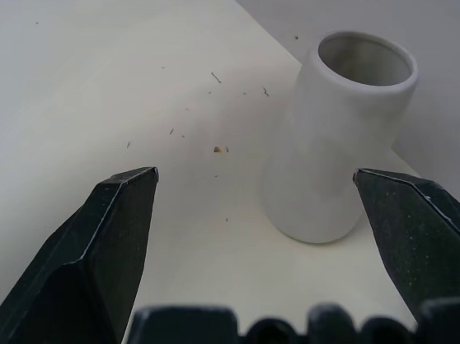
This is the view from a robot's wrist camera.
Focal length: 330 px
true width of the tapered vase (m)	0.065
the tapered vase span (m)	0.151
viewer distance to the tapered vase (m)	0.184
